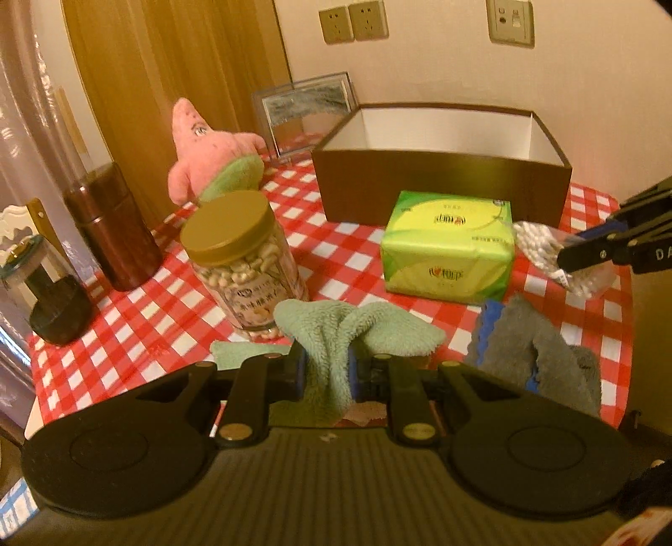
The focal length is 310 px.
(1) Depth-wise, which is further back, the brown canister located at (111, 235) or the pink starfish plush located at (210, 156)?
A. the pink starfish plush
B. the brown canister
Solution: A
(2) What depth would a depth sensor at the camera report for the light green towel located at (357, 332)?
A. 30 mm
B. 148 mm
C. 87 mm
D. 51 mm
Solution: B
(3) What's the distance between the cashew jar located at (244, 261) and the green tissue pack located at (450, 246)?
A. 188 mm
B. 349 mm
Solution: A
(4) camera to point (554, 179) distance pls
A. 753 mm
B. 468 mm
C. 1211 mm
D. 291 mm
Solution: D
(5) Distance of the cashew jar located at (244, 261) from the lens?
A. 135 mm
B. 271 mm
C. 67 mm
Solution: B
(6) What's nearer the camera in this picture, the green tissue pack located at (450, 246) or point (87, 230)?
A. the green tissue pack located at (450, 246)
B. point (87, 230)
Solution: A
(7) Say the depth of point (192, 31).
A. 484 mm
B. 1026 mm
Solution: A
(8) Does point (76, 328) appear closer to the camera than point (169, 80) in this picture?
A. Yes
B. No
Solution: A
